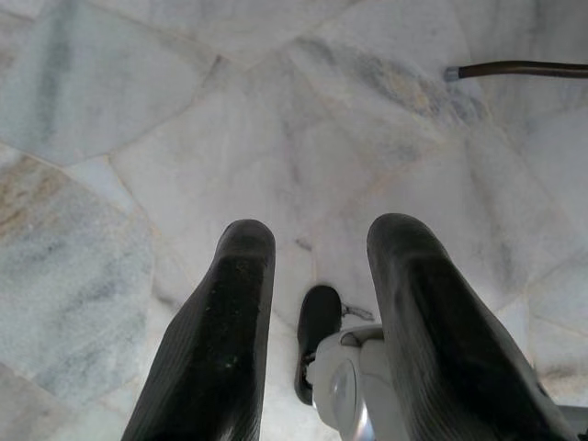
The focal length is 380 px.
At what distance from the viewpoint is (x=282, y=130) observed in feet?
2.254

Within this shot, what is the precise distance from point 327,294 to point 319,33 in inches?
19.45

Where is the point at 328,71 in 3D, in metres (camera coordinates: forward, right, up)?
(0.704, 0.061, 0.282)

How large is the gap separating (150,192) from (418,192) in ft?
1.601

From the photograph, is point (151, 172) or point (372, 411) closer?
point (372, 411)

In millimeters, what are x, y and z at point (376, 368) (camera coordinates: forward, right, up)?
(274, 59, -111)

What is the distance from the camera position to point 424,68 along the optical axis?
71.3 centimetres

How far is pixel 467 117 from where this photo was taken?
0.706 metres

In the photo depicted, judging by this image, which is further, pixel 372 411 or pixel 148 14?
pixel 148 14

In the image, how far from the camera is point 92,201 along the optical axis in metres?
0.661

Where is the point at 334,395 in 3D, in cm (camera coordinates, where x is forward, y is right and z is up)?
(31.7, 3.3, -15.2)

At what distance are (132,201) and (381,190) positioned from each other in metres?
0.450

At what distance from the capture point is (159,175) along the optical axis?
0.670 metres

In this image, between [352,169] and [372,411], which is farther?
[352,169]

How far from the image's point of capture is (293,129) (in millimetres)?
688

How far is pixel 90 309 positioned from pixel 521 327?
766mm

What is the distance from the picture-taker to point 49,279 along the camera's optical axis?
64.3cm

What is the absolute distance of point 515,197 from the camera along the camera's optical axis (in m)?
0.692

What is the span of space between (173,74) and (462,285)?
73.0 cm

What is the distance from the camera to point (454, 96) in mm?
709

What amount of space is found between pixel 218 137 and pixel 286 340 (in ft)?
1.262
